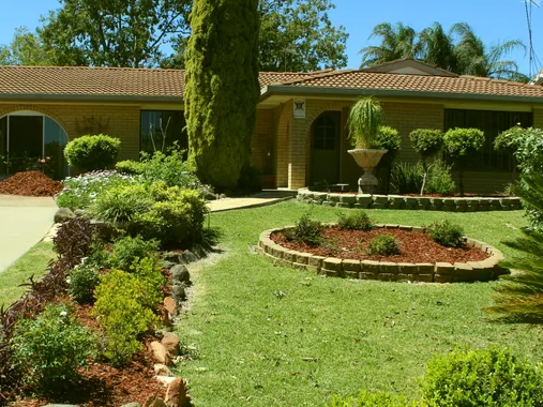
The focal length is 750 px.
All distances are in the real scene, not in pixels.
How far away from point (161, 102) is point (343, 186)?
7224mm

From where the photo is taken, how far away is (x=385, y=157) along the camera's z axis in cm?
1871

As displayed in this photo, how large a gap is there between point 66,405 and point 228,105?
13378mm

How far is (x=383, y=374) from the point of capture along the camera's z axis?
19.6 feet

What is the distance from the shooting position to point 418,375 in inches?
237

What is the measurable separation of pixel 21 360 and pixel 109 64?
3659 centimetres

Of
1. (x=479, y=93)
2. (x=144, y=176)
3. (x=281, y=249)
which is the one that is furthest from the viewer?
(x=479, y=93)

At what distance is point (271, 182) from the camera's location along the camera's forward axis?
23191 millimetres

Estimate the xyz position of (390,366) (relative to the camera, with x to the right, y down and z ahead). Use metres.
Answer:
(0.97, 1.33, 6.19)

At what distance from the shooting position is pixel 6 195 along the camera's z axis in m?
17.9

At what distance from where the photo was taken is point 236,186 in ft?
59.2

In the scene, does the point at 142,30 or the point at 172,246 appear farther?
the point at 142,30

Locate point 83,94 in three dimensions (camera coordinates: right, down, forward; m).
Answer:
(-5.68, -3.28, 22.46)

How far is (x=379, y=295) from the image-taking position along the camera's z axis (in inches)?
341

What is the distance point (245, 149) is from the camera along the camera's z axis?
17.9m

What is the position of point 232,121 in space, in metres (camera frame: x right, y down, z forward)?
(-0.90, -1.89, 17.46)

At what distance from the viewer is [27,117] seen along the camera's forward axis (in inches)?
935

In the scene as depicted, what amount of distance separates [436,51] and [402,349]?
3547 centimetres

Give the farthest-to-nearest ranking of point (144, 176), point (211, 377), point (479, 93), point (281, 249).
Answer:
point (479, 93) → point (144, 176) → point (281, 249) → point (211, 377)

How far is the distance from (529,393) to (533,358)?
116 inches

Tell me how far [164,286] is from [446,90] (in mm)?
14977

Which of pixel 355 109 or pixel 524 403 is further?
pixel 355 109
